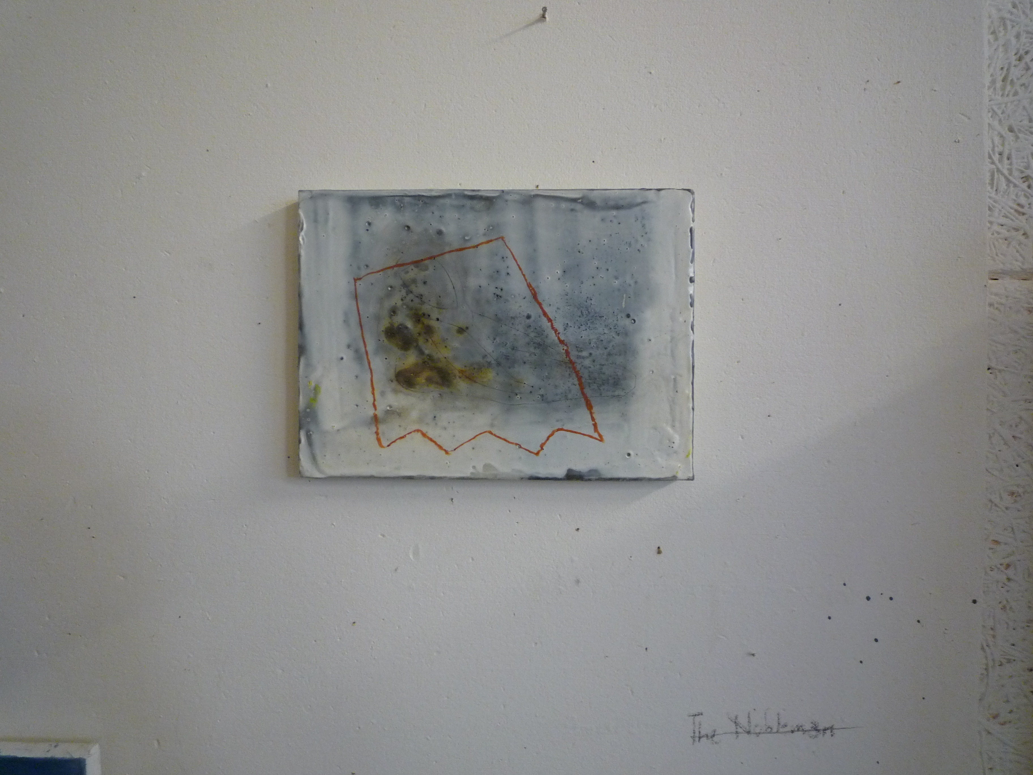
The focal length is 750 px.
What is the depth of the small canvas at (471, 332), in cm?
45.3
